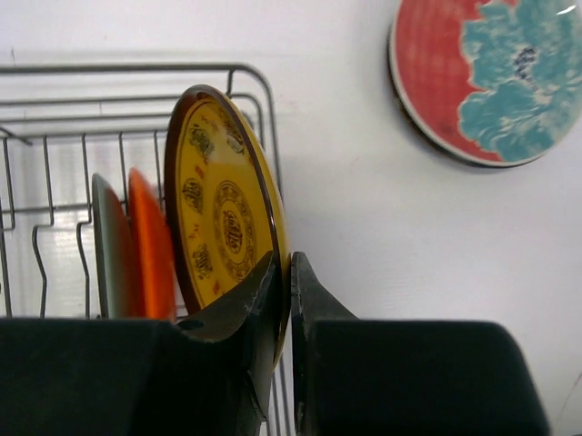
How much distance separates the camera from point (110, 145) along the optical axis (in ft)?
1.070

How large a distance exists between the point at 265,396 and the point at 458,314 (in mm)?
328

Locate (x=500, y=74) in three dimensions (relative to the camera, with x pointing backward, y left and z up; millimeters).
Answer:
(-359, -205, 144)

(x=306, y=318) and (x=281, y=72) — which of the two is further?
(x=281, y=72)

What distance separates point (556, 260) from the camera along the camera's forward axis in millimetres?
397

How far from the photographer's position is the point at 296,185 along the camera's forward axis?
353mm

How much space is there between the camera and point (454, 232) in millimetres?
378

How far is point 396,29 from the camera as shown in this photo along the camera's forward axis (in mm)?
328

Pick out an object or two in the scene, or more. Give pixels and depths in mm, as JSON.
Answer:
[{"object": "yellow plate", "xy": [223, 213], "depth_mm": 197}]

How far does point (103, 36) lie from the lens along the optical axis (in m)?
0.329

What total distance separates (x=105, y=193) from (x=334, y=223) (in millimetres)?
210

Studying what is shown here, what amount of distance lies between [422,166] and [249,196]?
260 millimetres

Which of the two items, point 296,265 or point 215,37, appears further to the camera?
point 215,37

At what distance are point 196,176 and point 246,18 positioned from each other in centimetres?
22.4

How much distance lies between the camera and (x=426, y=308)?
369mm

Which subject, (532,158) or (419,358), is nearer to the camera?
(419,358)

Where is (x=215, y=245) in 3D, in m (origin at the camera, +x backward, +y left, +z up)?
(-0.208, 0.049, -0.018)

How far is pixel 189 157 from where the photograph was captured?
0.691ft
